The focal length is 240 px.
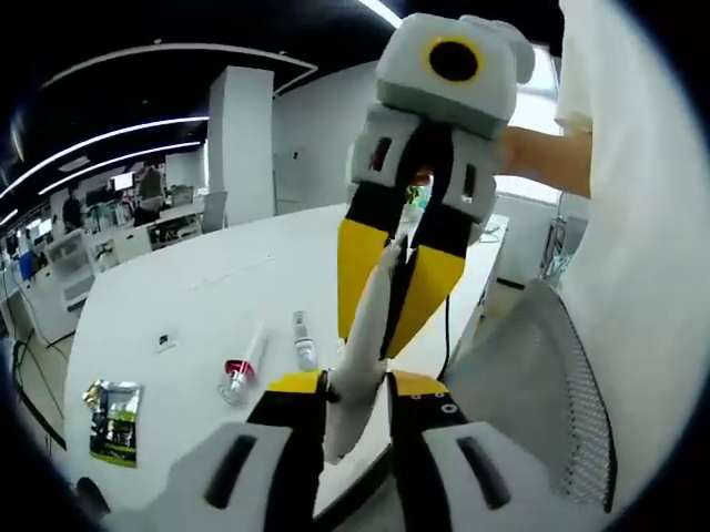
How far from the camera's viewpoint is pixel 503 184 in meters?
1.909

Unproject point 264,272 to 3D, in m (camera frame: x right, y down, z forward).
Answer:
(-0.257, 0.015, 0.602)

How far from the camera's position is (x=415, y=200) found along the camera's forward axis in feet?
3.786

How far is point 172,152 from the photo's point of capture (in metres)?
3.579

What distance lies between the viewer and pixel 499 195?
6.307 feet

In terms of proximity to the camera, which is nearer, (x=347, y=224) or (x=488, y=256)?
(x=347, y=224)

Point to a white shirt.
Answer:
(643, 222)

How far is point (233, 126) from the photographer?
2.183 m

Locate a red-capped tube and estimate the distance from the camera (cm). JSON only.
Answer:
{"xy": [240, 370], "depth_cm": 25.2}

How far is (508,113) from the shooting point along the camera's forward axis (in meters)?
0.083

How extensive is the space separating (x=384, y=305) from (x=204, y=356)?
36.5cm

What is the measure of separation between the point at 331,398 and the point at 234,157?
3057 millimetres

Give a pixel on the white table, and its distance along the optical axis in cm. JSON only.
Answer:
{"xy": [200, 299], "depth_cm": 45.3}

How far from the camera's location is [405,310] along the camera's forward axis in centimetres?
9.1

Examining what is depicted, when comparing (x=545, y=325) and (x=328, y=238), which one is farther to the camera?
(x=328, y=238)

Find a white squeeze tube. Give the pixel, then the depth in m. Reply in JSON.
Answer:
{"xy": [353, 382], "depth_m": 0.087}

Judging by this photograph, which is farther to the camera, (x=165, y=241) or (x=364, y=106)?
(x=364, y=106)

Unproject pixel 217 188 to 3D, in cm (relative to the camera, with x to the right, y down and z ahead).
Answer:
(-180.1, -99.2, 248.0)

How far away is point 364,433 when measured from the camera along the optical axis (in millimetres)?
215

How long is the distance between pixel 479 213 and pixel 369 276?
6.1 centimetres

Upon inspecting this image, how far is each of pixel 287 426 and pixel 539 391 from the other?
19.6cm

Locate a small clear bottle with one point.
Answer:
[302,341]

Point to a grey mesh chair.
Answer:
(555, 388)
